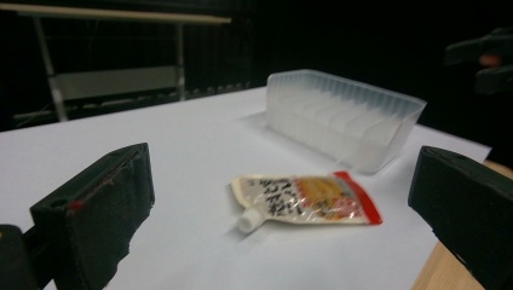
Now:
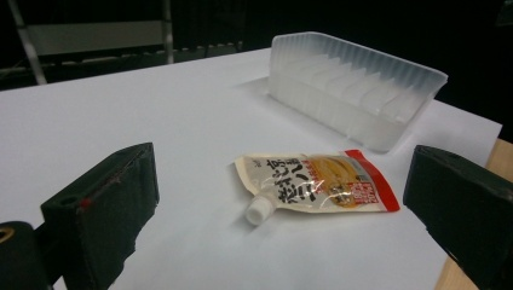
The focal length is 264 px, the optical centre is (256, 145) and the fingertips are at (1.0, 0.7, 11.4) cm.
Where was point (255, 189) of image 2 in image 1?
[248, 203]
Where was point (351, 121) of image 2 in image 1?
[339, 146]
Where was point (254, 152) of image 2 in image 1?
[250, 174]
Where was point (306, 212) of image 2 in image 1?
[293, 223]
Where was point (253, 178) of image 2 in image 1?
[247, 195]
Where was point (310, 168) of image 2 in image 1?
[298, 186]
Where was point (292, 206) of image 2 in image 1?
[280, 217]
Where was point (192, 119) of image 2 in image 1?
[195, 147]
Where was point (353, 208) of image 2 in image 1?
[338, 220]
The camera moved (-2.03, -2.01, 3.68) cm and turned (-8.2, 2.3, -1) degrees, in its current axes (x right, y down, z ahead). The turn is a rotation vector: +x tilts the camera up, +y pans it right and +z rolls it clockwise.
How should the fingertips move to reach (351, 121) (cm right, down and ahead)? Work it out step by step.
Same point in image 1: (339, 146)
Lens distortion: small
Without the rotation = (339, 146) rotated by (8.2, -2.3, 1) degrees = (328, 110)
Shift in x = 328 - 351 = -23 px
Pixels from centre = 328 - 256 = 72 px
Depth = (focal length * move right - pixels from centre * move ahead) / shift = (264 * (-2.03) - 72 * 3.68) / (-23) = (-535.92 - 264.96) / (-23) = -800.88 / (-23) = 34.8 cm
Right of the camera = (x - centre x) * depth / focal length = (351 - 256) * 34.8 / 264 = 12.5 cm
Down from the camera = (y - centre y) * depth / focal length = (121 - 145) * 34.8 / 264 = -3.2 cm
From the fingertips = (right, down, depth) - fingertips = (12.5, -3.2, 34.8) - (1.0, 0.7, 11.4) = (11.5, -3.9, 23.4) cm
If I closed now, would that point be between the fingertips? no
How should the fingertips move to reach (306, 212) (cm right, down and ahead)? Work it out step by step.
Same point in image 1: (293, 223)
Lens distortion: small
Without the rotation = (293, 223) rotated by (8.2, -2.3, 1) degrees = (280, 184)
Shift in y = 184 - 212 = -28 px
Pixels from centre = 184 - 145 = 39 px
Depth = (focal length * move down - pixels from centre * move ahead) / shift = (264 * (-2.01) - 39 * 3.68) / (-28) = (-530.64 - 143.52) / (-28) = -674.16 / (-28) = 24.1 cm
Right of the camera = (x - centre x) * depth / focal length = (306 - 256) * 24.1 / 264 = 4.6 cm
Down from the camera = (y - centre y) * depth / focal length = (212 - 145) * 24.1 / 264 = 6.1 cm
From the fingertips = (right, down, depth) - fingertips = (4.6, 6.1, 24.1) - (1.0, 0.7, 11.4) = (3.6, 5.4, 12.7) cm
If I closed now, would that point be between the fingertips? no
